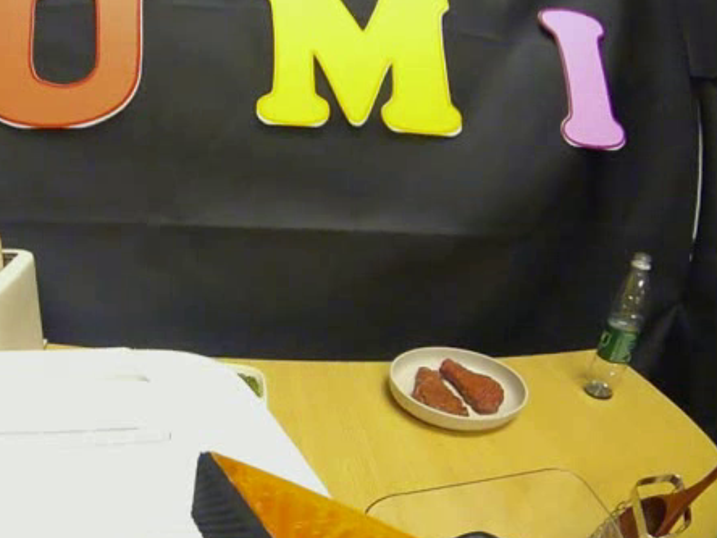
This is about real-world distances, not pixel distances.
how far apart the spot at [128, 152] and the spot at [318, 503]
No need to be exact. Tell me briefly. 70 cm
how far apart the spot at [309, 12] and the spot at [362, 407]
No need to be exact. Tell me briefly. 66 cm
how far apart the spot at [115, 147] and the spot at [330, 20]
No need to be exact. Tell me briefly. 42 cm
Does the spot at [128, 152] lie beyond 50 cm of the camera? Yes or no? Yes.
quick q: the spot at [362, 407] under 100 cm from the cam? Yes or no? Yes.
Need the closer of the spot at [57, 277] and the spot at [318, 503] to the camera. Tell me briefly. Looks like the spot at [318, 503].
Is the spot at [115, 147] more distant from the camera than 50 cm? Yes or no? Yes.
